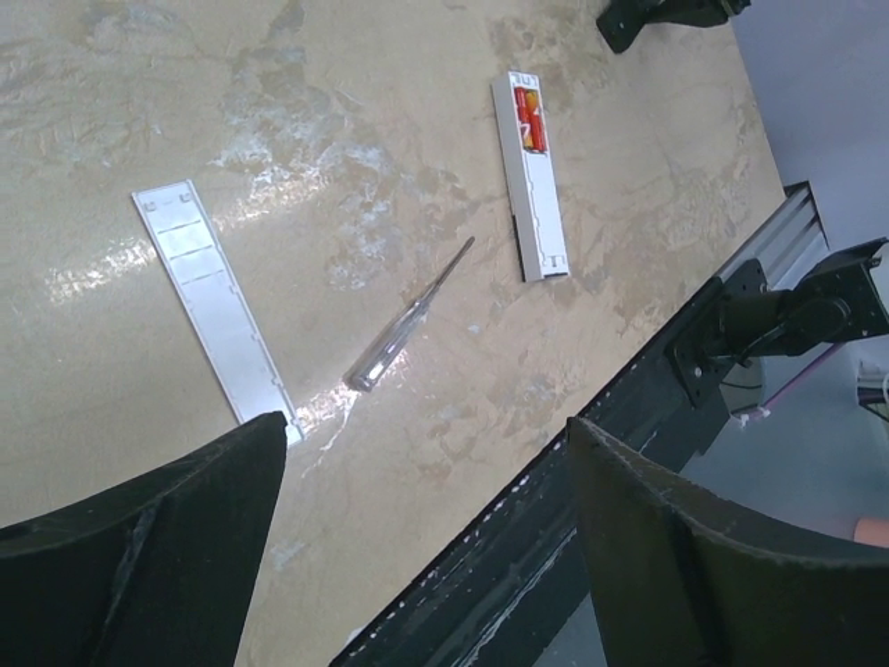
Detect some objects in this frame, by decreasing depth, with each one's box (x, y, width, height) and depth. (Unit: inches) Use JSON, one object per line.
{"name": "red battery", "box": [525, 90, 21, 63], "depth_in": 15.5}
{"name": "red battery", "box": [514, 88, 19, 62], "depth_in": 15.2}
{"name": "white battery box", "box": [492, 72, 78, 210], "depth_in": 15.2}
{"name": "clear screwdriver", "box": [344, 236, 131, 156], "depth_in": 13.0}
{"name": "white rectangular plastic cover", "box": [133, 181, 170, 264], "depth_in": 10.7}

